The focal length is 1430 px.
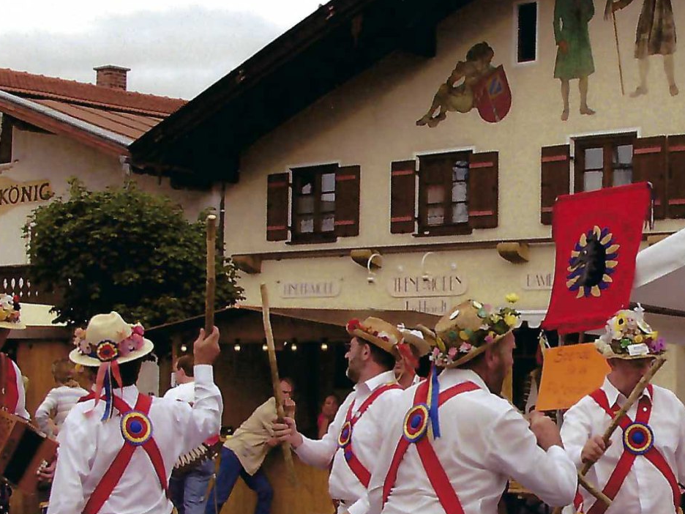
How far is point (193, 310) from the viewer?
21068 millimetres

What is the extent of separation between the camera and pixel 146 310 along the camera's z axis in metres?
20.7

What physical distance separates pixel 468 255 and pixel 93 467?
1563 cm

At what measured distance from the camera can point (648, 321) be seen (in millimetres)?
9313

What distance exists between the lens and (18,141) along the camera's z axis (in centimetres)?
2943

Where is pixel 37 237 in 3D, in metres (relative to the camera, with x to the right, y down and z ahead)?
(-4.47, -0.28, 21.54)

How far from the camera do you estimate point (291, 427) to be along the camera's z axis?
700 centimetres

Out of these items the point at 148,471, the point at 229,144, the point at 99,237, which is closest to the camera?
the point at 148,471

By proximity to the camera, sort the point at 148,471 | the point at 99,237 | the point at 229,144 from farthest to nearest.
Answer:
the point at 229,144, the point at 99,237, the point at 148,471

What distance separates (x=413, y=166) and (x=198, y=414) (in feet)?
52.2

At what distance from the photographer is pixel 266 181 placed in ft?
81.2

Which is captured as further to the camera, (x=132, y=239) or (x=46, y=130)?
(x=46, y=130)

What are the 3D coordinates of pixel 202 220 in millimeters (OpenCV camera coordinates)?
(-2299, -607, 23926)

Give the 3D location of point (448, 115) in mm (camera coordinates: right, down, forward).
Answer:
(1681, -2236, 22620)

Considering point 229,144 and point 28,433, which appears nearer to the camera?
point 28,433

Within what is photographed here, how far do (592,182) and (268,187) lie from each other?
20.3 feet

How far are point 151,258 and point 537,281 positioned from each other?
566 centimetres

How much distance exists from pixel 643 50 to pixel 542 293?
12.6ft

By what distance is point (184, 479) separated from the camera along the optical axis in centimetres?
1445

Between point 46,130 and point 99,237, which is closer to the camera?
point 99,237

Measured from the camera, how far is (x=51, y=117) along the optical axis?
27193mm

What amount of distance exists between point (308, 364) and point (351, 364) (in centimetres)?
1472

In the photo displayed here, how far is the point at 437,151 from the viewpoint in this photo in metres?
22.6
